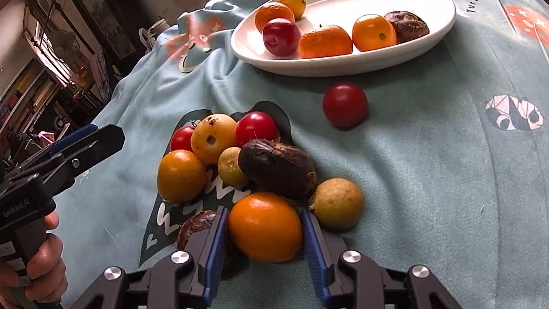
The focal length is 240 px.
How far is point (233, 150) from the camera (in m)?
0.156
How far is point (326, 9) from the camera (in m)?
0.267
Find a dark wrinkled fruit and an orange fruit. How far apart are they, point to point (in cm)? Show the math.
Dark wrinkled fruit: at (275, 169), depth ≈ 11.7 cm
Orange fruit: at (266, 225), depth ≈ 10.4 cm
Difference across the image ≈ 2.6 cm
Depth difference = 11.7 - 10.4 = 1.3 cm
Total distance = √(difference across the image² + depth difference²) = √(2.6² + 1.3²) = 2.9 cm
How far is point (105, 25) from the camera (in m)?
1.242
